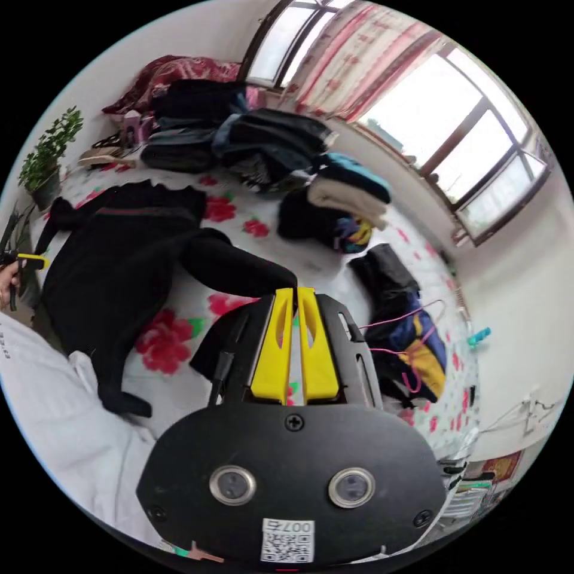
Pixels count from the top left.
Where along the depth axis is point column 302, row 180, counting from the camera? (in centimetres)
It's 58.6 cm away.
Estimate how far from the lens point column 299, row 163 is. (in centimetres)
Its depth is about 40.6 cm.
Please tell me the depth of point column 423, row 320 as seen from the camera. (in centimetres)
Somewhere near 40.1 cm.
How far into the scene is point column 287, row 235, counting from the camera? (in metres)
I'd estimate 0.501 m.
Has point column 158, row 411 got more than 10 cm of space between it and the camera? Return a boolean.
True
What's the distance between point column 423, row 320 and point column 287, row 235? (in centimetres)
About 49.4 cm, straight-line.
